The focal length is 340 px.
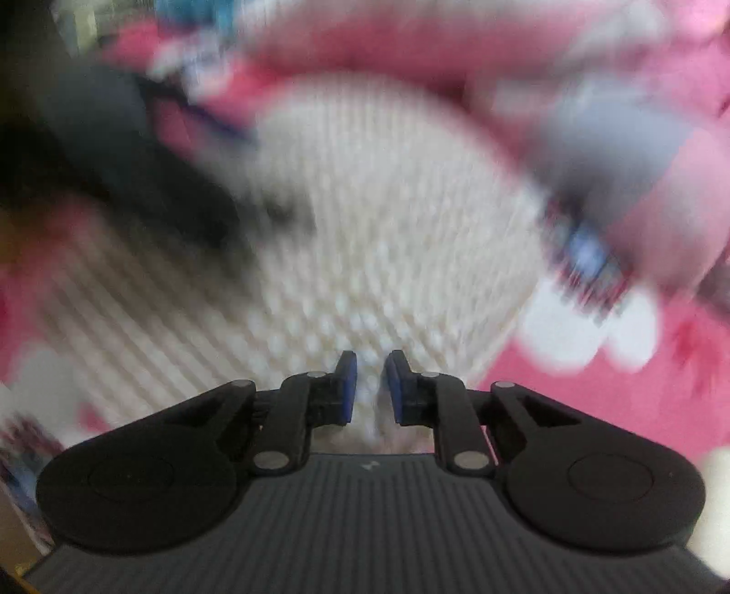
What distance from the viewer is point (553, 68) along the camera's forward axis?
10.75 inches

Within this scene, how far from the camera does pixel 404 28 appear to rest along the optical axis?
0.951 ft

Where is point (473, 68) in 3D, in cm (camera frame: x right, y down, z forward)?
(11.6, -23.9, 31.7)

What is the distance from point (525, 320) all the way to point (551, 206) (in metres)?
0.14

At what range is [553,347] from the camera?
0.781 ft

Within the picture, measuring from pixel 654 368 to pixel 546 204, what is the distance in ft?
0.65

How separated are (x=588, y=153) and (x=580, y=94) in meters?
0.07

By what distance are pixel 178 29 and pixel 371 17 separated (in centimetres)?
50.6

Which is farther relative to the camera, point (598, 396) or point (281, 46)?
point (281, 46)

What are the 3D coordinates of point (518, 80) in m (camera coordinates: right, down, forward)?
(0.164, -0.221, 0.301)

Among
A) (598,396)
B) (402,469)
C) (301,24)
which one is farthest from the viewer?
(301,24)

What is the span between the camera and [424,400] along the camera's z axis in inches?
3.63

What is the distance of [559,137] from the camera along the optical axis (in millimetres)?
280

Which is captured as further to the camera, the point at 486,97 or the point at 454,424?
the point at 486,97

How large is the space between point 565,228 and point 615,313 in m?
0.10

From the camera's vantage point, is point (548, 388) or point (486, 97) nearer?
point (548, 388)

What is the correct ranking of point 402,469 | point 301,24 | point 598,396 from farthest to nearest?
point 301,24 > point 598,396 > point 402,469

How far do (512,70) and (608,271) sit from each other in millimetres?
234

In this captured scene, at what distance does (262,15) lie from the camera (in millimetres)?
353

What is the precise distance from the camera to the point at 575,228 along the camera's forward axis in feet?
0.98

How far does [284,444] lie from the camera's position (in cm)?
6.2

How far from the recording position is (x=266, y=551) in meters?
0.04

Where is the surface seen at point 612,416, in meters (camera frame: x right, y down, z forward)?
(0.193, 0.106, 0.207)
